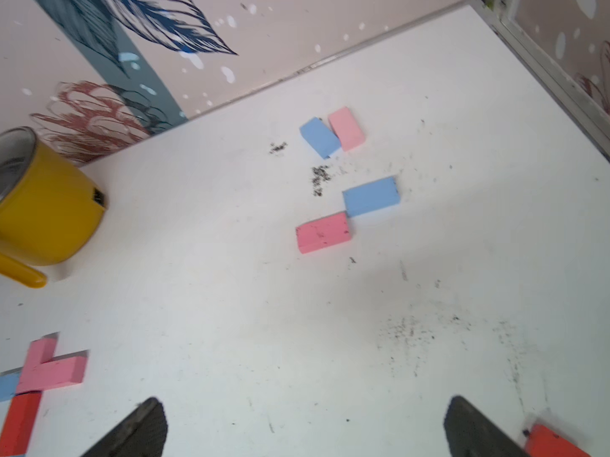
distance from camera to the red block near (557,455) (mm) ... 195
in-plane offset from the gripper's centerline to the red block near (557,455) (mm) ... right 173, down 117
